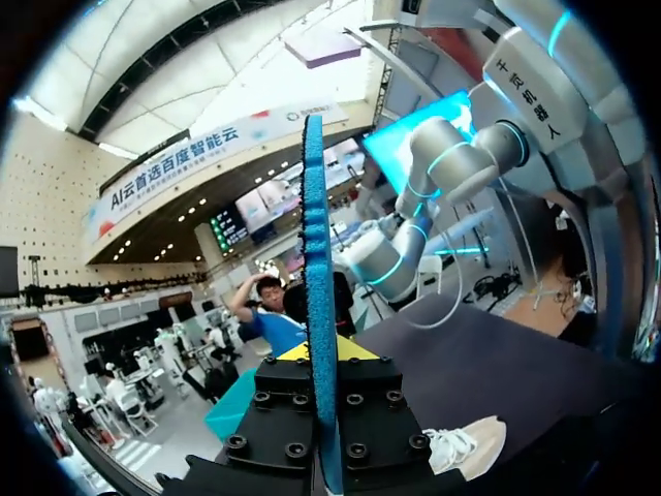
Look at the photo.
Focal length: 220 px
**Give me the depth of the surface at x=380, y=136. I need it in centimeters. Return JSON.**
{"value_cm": 145.1}

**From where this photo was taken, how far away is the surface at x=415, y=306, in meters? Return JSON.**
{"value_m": 1.000}

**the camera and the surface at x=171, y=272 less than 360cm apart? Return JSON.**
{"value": false}

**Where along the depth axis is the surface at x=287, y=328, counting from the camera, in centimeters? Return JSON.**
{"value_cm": 147.3}

